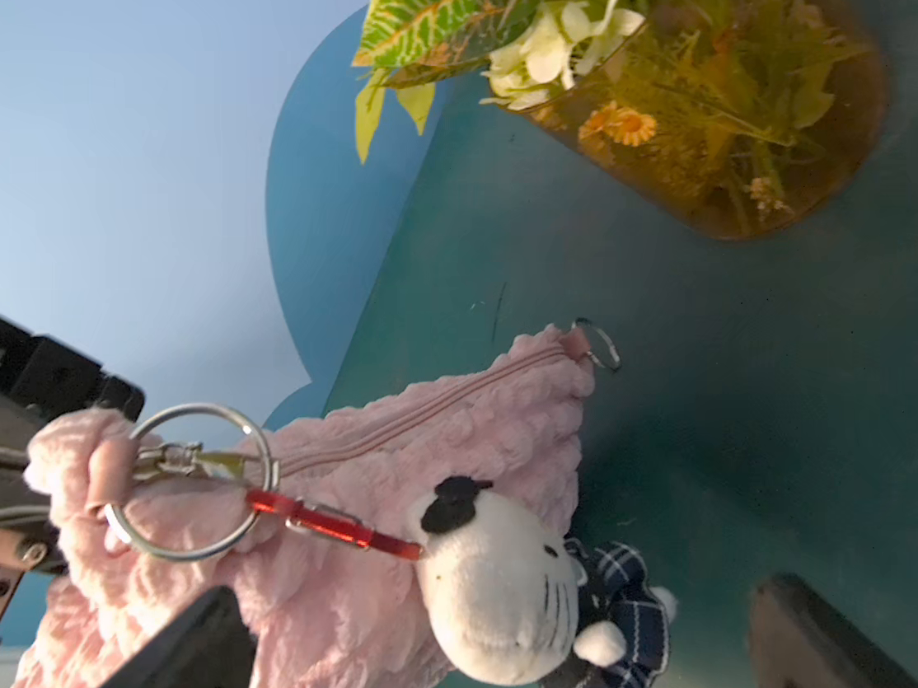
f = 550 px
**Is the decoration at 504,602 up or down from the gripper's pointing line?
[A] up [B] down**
B

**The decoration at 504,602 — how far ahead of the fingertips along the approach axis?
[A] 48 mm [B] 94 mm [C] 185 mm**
A

